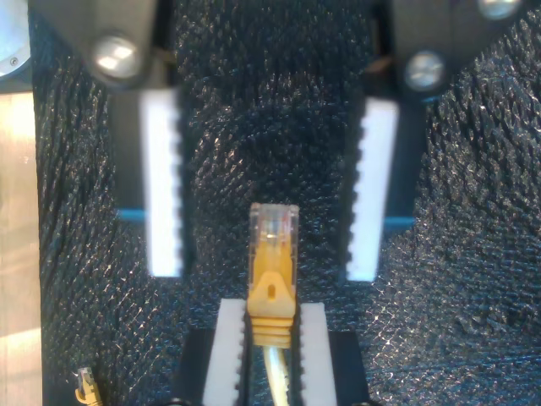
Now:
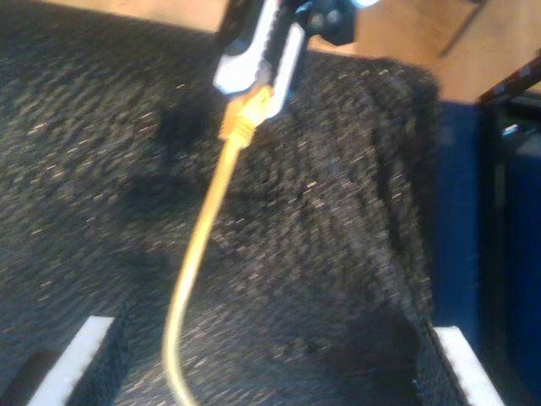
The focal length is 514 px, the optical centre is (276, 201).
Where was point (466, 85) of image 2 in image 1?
out of view
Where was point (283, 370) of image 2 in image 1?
[484, 348]
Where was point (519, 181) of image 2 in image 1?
out of view
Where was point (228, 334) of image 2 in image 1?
[406, 308]
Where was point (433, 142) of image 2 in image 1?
out of view
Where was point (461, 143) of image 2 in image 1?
out of view
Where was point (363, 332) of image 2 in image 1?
out of view
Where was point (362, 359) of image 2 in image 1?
out of view
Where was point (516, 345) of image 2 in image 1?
out of view
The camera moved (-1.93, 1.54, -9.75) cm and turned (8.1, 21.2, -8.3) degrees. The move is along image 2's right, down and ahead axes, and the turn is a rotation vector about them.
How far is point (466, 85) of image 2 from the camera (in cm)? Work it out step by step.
In image 1: out of view, so can't triangulate
Estimated depth ≈ 168.3 cm
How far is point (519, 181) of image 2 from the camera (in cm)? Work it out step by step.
In image 1: out of view, so can't triangulate
Estimated depth ≈ 63.1 cm
